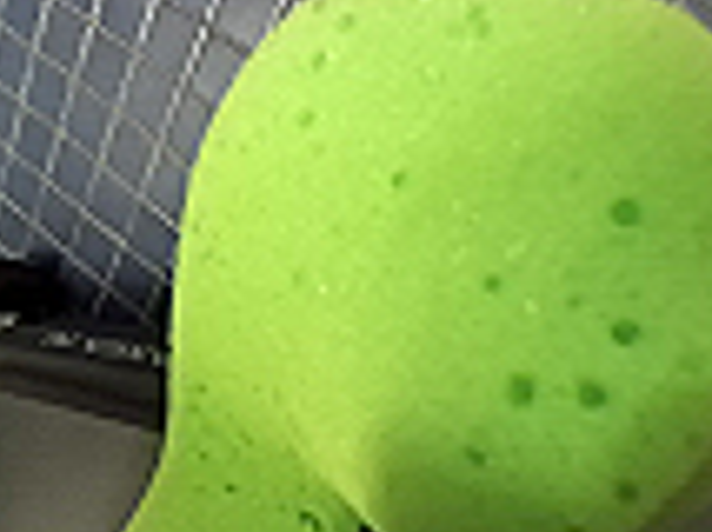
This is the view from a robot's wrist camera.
Operator: What's the depth to pixel (x=136, y=162)? (Unit: cm)
Robot: That's 48.2 cm.
Operator: Give me the range from the camera to pixel (x=123, y=382). (Unit: cm)
Robot: Approximately 31.7 cm.
Operator: Checking: how far is pixel (x=256, y=29) from my camera right now? (Unit: cm)
Robot: I'd say 41.4 cm.
Operator: How far is pixel (x=149, y=23) from where the picture was taken? (Unit: cm)
Robot: About 44.0 cm from the camera.
Operator: Give the depth of pixel (x=23, y=462) relative to the camera. (Unit: cm)
Robot: It's roughly 29.0 cm from the lens.
Operator: Depth to pixel (x=16, y=103), please. (Unit: cm)
Robot: I'd estimate 51.1 cm.
Operator: Find the distance between pixel (x=16, y=103) and pixel (x=23, y=462). (Unit: cm)
Robot: Approximately 36.1 cm.
Operator: Depth estimate for pixel (x=56, y=162), please. (Unit: cm)
Robot: I'd estimate 51.3 cm.
